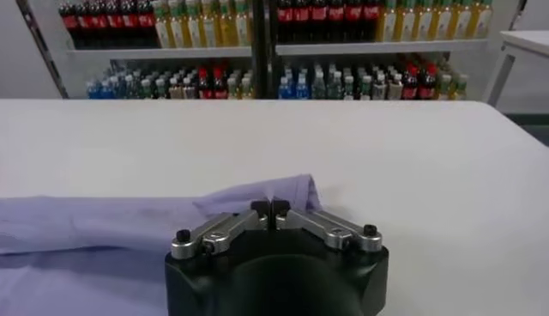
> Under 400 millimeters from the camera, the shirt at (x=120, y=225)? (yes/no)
yes
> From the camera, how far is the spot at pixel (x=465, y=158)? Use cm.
roughly 36.7 centimeters
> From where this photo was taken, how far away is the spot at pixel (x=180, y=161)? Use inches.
roughly 15.4 inches
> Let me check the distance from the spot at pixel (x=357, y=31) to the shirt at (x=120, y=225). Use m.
roughly 1.247 meters
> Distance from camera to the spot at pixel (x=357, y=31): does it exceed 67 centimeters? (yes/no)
yes
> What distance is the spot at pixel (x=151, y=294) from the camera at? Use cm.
roughly 22.8 centimeters
